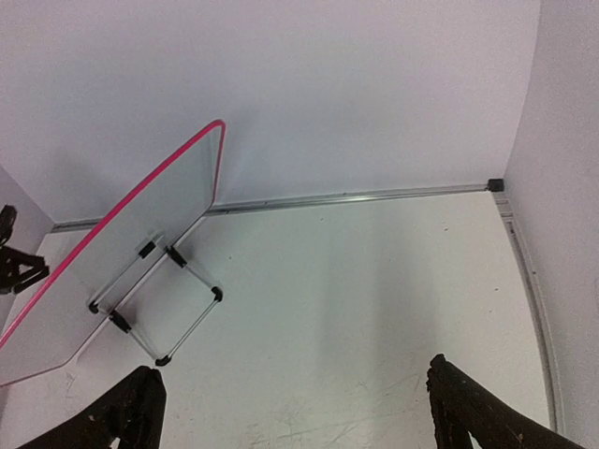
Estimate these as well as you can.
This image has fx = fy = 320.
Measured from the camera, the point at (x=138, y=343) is 475 millimeters away.
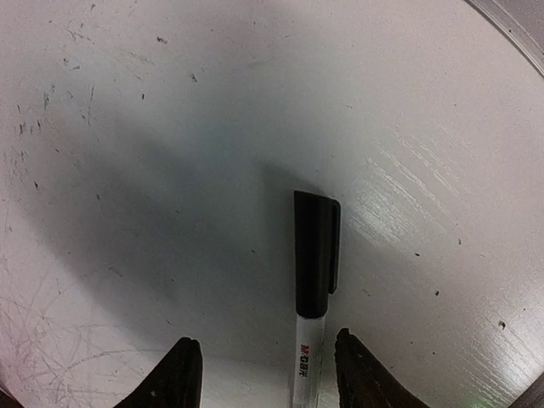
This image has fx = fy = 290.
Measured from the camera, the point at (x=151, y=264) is 113 millimeters away.
